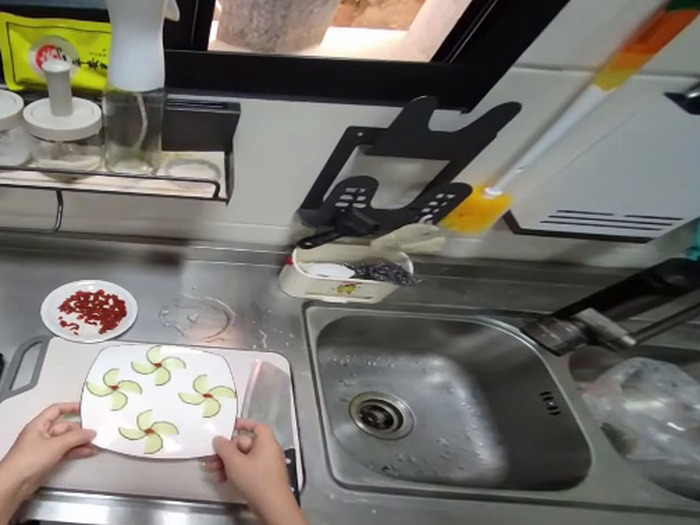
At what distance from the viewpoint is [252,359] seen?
62.2cm

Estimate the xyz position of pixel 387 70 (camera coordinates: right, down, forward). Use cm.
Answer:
(2.7, -27.8, 60.9)

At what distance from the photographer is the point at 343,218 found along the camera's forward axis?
0.65m

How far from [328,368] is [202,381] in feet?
1.38

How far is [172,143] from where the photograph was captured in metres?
0.53

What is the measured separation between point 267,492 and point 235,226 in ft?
1.66

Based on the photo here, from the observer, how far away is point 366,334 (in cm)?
97.4

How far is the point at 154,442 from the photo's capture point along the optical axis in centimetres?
42.9

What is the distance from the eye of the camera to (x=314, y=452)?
1.886 ft

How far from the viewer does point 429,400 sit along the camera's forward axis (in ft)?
3.07

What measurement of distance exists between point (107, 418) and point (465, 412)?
69.2 cm

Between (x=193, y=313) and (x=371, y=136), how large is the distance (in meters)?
0.38

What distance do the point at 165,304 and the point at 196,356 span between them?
18.3cm

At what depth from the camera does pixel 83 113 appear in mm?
402

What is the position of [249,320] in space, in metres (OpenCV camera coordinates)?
(-0.141, 0.116, 0.697)

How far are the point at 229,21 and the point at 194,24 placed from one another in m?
0.18

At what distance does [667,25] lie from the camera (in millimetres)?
568

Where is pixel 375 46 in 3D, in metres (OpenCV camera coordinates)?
(0.017, -0.377, 0.733)
